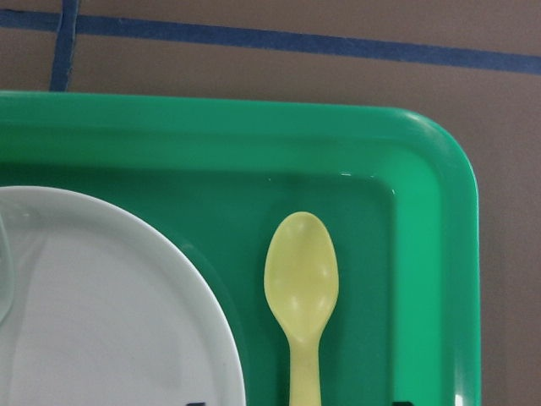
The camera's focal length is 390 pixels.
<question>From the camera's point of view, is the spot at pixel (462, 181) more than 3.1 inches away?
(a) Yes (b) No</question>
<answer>a</answer>
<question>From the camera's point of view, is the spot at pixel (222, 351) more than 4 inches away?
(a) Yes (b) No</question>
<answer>a</answer>
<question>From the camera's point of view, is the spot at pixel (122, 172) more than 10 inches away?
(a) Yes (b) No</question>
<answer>b</answer>
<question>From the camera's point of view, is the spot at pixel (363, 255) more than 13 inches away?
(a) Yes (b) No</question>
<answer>b</answer>
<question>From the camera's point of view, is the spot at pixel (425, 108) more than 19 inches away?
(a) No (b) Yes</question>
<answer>a</answer>
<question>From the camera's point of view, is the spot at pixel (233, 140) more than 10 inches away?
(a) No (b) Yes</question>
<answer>a</answer>
